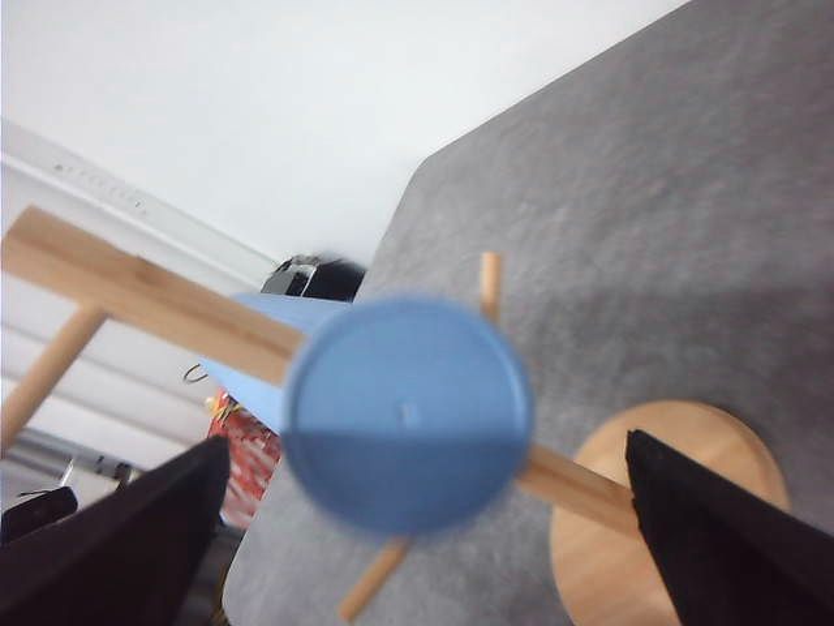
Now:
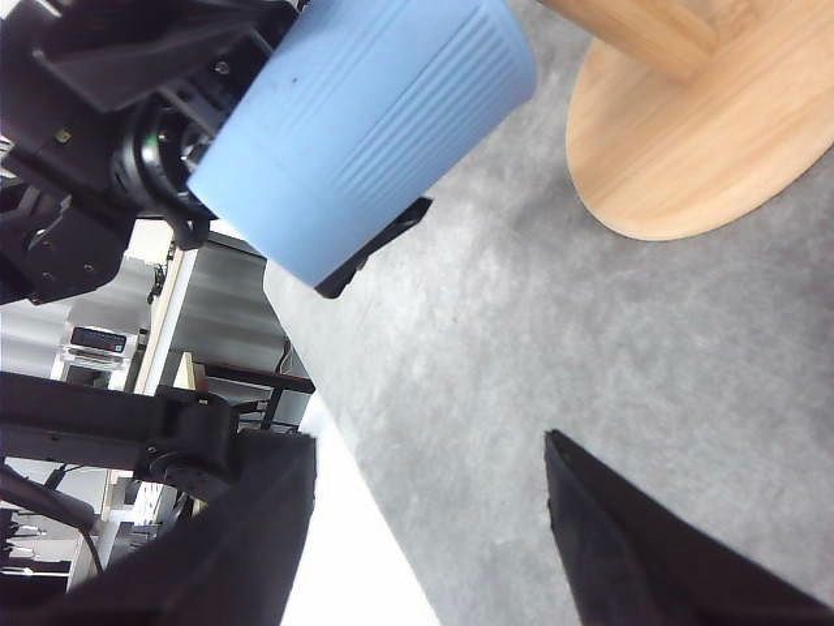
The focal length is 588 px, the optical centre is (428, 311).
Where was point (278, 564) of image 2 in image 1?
on the gripper
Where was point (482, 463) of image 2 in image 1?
out of view
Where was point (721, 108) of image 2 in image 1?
hidden
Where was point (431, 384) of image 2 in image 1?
out of view
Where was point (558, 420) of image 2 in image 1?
out of view
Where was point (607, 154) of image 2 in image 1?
[589, 584]
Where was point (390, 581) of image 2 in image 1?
out of view
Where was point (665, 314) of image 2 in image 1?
out of view
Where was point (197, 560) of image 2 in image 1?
on the gripper
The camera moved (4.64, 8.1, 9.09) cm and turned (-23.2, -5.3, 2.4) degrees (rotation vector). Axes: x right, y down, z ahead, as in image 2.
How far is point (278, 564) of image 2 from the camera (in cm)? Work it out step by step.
Match in image 1: it moves with the camera, so can't triangulate
Depth by eye ≈ 9.9 cm
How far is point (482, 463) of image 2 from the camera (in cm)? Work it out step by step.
Match in image 1: out of view, so can't triangulate
Depth by eye ≈ 31.9 cm
